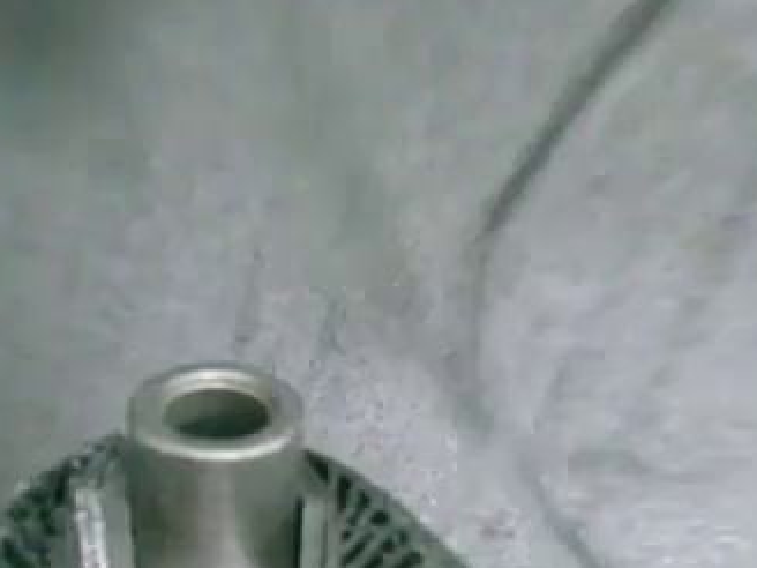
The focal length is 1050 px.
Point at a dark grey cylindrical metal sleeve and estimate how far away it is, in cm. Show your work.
Position in the image: (218, 456)
Edges: (135, 536), (298, 536)
Size in the image = 298 - 135 = 163 px
True size: about 1.9 cm
Depth = focal length * true size / size in the image = 1050 * 1.9 / 163 = 12.2 cm
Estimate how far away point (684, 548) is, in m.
0.219
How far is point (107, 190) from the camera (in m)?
0.215
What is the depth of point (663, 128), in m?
0.198
